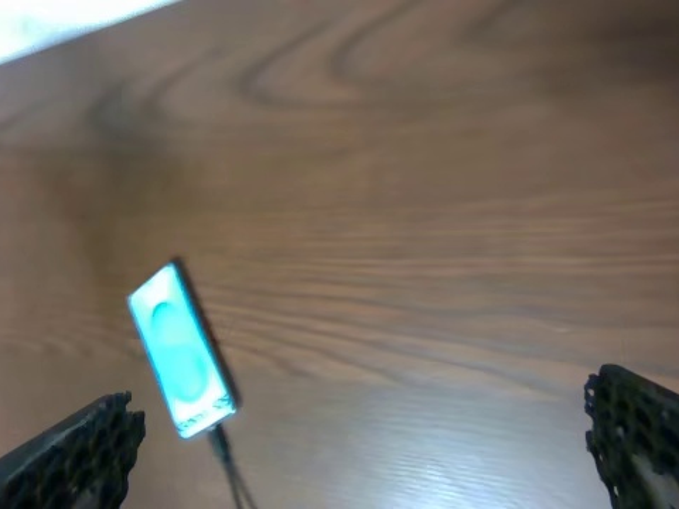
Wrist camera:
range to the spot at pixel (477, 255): 30.7 cm
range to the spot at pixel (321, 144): 36.6 cm
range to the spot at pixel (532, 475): 28.4 cm
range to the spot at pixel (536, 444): 28.4 cm
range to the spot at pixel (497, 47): 31.0 cm
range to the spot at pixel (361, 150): 35.0 cm
